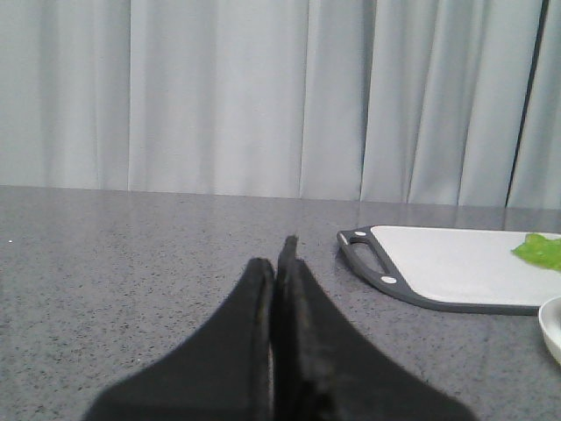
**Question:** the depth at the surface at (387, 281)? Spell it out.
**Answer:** Forty-four centimetres.

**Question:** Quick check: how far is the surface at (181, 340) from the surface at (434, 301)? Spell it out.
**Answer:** Twenty-three centimetres.

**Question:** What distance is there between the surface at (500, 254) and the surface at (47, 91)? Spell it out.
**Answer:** Seventy-five centimetres.

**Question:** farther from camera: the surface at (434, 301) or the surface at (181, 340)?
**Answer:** The surface at (434, 301).

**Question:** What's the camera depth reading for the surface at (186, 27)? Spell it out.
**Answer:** Seventy-three centimetres.

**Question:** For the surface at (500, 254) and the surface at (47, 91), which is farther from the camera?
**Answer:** The surface at (47, 91).

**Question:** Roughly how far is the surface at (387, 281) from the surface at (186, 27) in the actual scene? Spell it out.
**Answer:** Fifty-four centimetres.

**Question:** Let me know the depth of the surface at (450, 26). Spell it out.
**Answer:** Seventy-four centimetres.

